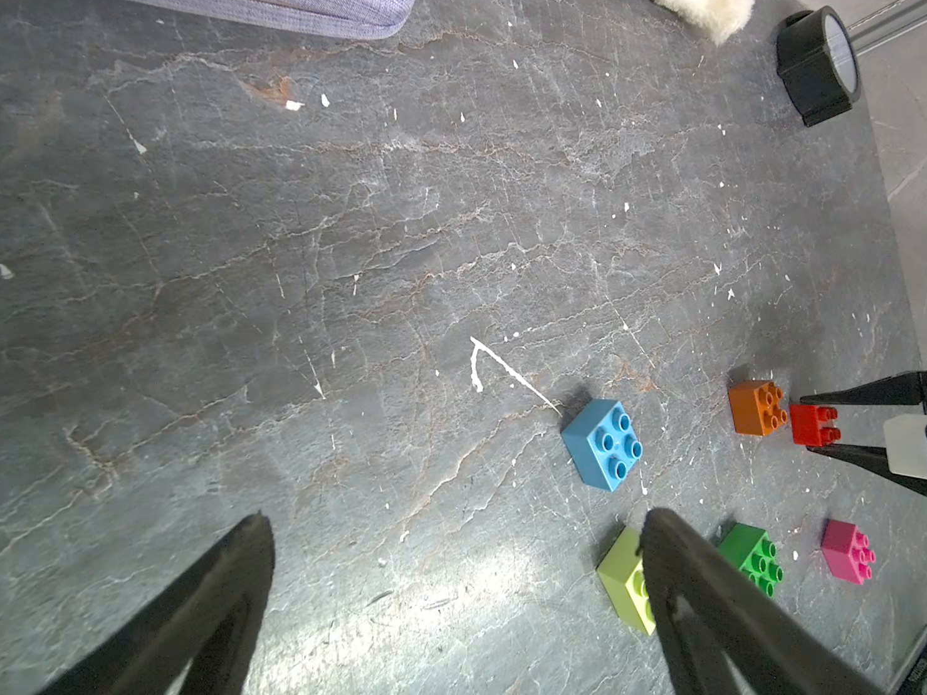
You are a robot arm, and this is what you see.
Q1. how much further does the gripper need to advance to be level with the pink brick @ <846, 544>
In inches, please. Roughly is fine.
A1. About 7 inches.

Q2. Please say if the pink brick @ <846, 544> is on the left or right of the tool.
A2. Right.

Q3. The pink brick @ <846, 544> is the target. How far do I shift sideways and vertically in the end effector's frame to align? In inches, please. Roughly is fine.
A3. 13 inches to the right and 10 inches down.

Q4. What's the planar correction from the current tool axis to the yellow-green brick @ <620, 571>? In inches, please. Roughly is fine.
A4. 3 inches to the right and 5 inches down.

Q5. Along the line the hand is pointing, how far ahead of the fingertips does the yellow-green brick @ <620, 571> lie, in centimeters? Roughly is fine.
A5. About 8 centimeters.

